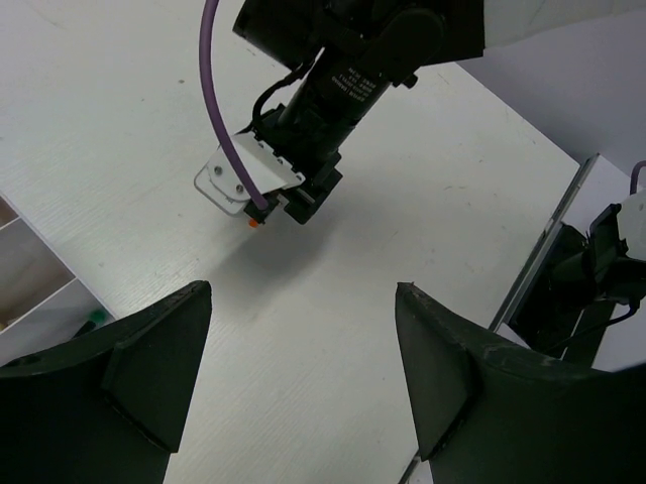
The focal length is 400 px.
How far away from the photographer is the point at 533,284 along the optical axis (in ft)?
1.64

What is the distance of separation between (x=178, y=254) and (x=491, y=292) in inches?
14.60

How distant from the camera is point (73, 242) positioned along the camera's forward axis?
15.03 inches

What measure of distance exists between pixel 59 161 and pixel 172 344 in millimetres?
393

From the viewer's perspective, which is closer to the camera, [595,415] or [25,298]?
[595,415]

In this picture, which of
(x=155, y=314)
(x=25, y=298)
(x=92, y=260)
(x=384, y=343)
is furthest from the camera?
(x=384, y=343)

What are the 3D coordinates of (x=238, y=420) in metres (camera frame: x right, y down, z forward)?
(-0.070, 0.160, 0.359)

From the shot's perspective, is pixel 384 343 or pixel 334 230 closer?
pixel 384 343

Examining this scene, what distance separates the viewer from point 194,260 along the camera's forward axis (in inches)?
16.01

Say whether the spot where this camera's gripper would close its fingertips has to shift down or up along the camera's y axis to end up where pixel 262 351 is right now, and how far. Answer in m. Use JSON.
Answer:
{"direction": "down", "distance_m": 0.087}

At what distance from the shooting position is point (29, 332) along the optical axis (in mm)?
285

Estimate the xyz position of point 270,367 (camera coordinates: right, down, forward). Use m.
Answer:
(-0.044, 0.118, 0.385)

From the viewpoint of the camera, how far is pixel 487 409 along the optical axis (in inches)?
2.68

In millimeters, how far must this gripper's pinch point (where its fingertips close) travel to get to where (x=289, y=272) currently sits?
281

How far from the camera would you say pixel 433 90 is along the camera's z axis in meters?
0.61

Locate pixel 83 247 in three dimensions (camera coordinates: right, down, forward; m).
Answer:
(-0.226, 0.002, 0.382)

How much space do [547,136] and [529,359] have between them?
732mm

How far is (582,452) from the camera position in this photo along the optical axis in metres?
0.05

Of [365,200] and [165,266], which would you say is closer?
[165,266]

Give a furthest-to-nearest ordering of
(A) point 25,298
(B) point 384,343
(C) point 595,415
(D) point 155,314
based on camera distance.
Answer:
(B) point 384,343 > (A) point 25,298 > (D) point 155,314 > (C) point 595,415

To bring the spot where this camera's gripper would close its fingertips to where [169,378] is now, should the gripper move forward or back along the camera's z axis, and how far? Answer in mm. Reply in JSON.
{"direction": "back", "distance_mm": 41}

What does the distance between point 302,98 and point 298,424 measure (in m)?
0.29

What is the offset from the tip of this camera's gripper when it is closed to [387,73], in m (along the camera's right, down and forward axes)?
(0.052, -0.130, 0.108)

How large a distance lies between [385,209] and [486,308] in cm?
17.1

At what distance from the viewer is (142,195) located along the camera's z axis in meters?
0.42

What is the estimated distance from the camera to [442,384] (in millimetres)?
92

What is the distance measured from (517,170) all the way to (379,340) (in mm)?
356
